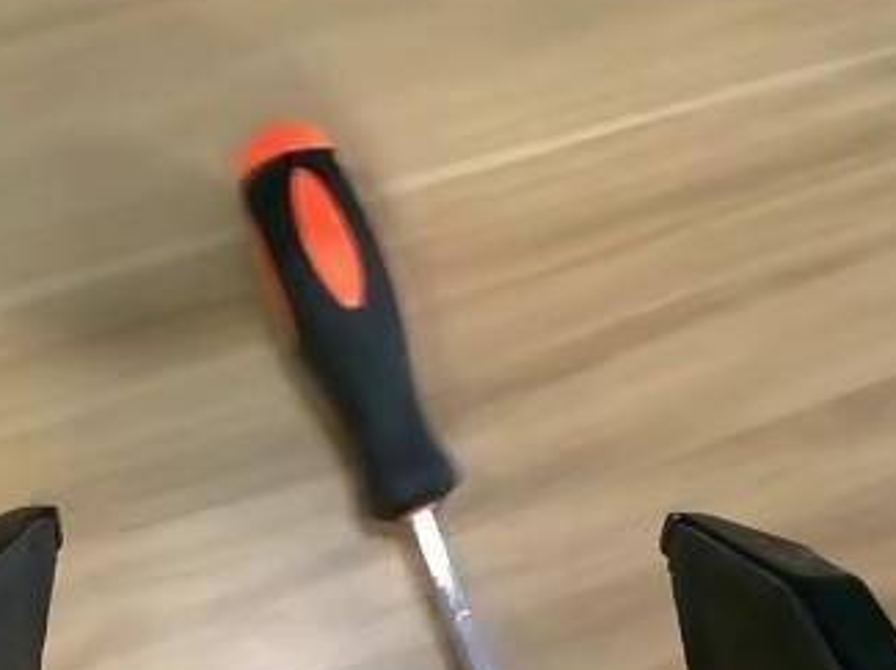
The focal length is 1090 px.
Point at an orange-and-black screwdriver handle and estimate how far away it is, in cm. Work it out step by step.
Position in the image: (329, 266)
Opposite edges: (275, 126), (418, 508)
Span in the image = √((418 − 275)² + (508 − 126)²) = 408 px
Actual span ≈ 8.6 cm
Depth = focal length × actual span ÷ span in the image = 1090 × 8.6 ÷ 408 = 23.0 cm
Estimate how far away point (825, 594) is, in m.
0.096
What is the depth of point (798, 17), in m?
0.274
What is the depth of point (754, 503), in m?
0.226
